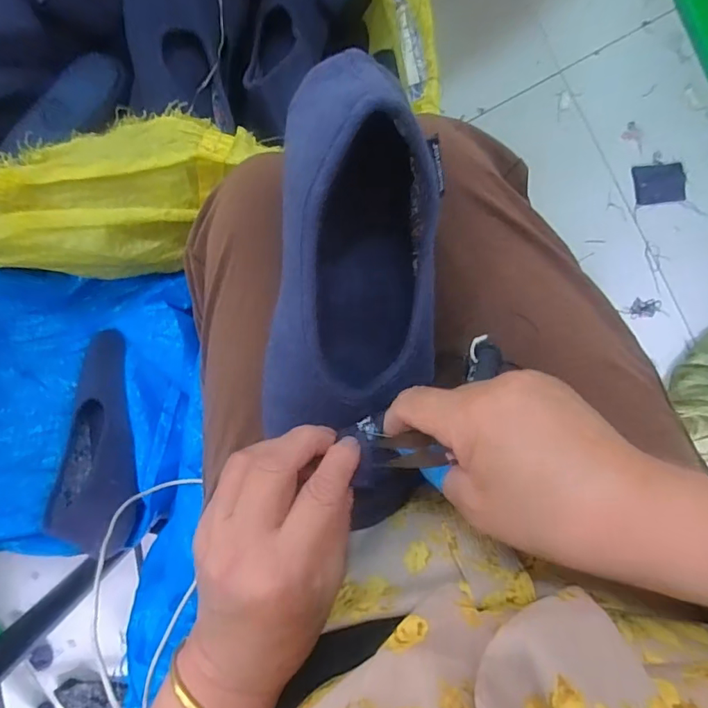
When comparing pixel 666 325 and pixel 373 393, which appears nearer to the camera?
pixel 373 393

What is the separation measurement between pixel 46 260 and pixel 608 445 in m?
0.556

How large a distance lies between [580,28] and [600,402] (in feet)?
2.409

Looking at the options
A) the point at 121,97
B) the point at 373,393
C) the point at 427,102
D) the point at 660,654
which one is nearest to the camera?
the point at 660,654

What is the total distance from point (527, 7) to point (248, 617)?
2.961 ft

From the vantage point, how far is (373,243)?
10.81 inches

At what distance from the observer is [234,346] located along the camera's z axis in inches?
11.95

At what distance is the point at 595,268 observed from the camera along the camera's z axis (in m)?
0.786

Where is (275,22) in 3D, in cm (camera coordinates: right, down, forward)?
(-9.2, -38.9, 56.5)

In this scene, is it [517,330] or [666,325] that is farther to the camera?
[666,325]

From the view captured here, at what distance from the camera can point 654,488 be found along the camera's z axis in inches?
7.41

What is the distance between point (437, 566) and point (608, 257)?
70.0cm

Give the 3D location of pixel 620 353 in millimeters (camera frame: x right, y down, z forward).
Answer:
(173, 0, 312)

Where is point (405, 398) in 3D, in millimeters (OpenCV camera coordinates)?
(26, 22, 243)

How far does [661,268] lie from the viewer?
2.551ft

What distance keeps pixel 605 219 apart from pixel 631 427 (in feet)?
1.942

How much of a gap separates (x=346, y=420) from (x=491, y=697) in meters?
0.147

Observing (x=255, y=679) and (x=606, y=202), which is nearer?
(x=255, y=679)

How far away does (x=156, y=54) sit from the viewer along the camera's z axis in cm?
51.3

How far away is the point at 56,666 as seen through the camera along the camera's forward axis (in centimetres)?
79.4

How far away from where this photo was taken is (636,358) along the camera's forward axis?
1.045ft

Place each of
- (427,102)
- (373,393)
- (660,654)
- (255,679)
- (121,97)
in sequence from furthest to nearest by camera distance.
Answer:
(121,97), (427,102), (373,393), (255,679), (660,654)

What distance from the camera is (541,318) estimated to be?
0.294 m
